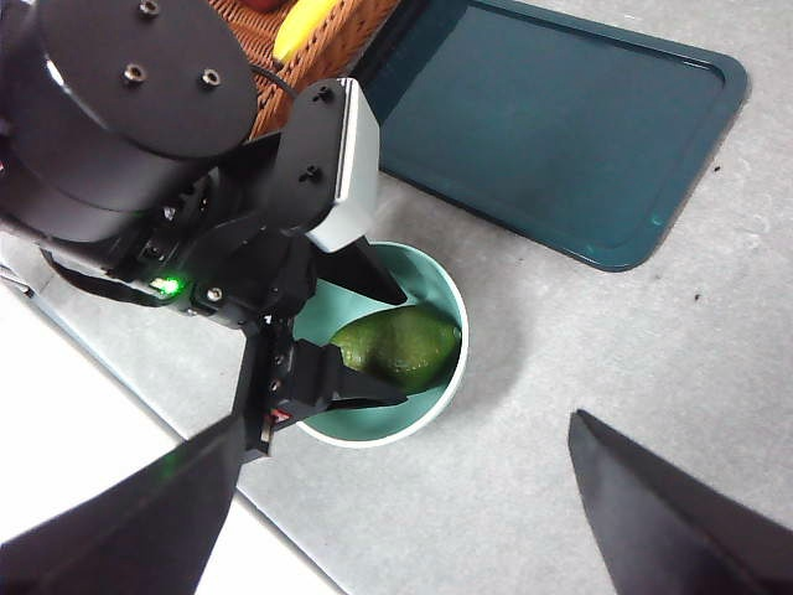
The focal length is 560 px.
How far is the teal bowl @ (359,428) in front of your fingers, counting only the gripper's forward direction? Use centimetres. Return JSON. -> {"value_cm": 16.7}
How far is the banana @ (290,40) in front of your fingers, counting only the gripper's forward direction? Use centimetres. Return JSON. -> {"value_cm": 36.3}
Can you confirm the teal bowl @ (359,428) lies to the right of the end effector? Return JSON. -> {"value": false}
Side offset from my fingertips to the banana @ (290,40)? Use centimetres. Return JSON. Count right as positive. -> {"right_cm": -8.8}
